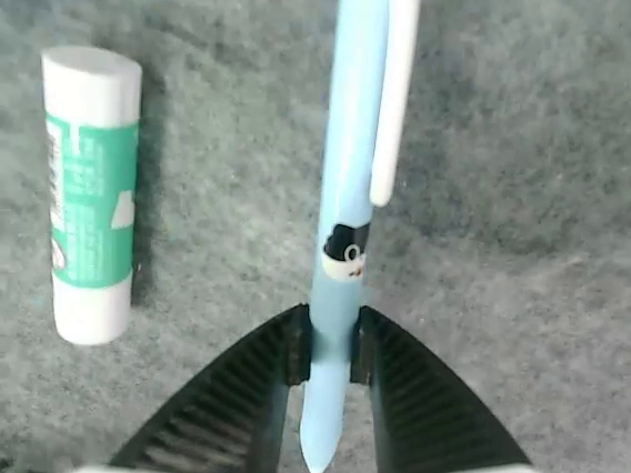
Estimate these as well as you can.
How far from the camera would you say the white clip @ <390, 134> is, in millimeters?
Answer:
~102 millimeters.
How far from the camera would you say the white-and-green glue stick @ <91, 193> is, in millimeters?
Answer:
~132 millimeters.
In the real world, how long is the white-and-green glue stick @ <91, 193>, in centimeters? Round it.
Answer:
~9 centimeters.
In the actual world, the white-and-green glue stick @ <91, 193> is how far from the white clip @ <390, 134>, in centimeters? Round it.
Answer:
~8 centimeters.
